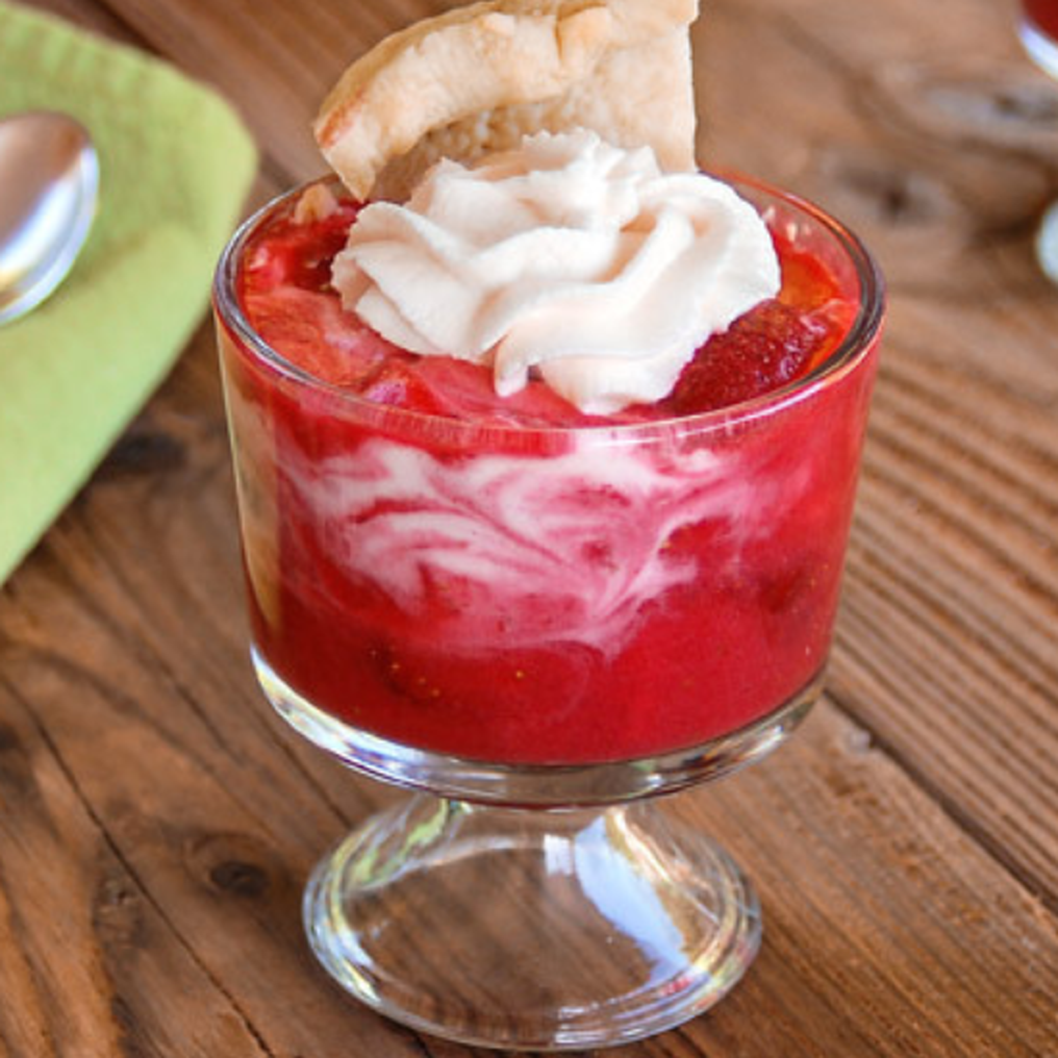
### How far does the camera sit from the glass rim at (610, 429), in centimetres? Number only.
37.0

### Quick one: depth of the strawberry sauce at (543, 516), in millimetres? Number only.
375

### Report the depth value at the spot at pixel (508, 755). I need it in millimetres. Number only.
398

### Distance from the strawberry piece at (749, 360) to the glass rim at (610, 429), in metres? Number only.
0.026

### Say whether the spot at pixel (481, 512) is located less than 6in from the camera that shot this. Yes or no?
No.

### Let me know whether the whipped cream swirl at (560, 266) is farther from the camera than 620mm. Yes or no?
No.

